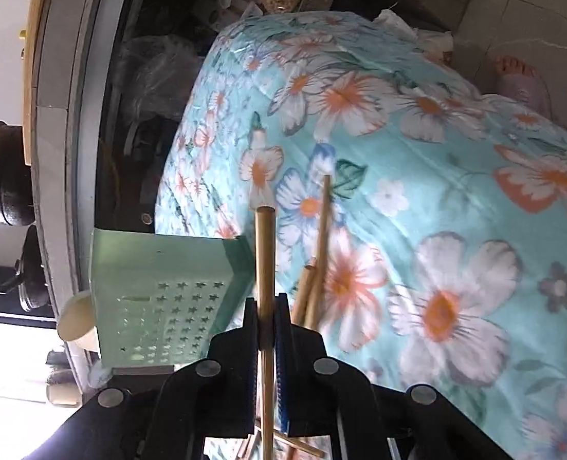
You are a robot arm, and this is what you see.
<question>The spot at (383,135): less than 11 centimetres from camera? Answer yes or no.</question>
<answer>No</answer>
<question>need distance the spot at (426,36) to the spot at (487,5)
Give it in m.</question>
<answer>It's about 0.187 metres.</answer>
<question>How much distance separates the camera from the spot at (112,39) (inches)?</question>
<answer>Roughly 14.7 inches from the viewpoint.</answer>
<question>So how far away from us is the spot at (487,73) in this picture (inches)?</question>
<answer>Depth: 19.7 inches.</answer>
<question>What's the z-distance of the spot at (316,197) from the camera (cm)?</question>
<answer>Approximately 19.0 centimetres.</answer>
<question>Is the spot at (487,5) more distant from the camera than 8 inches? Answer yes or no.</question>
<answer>Yes</answer>
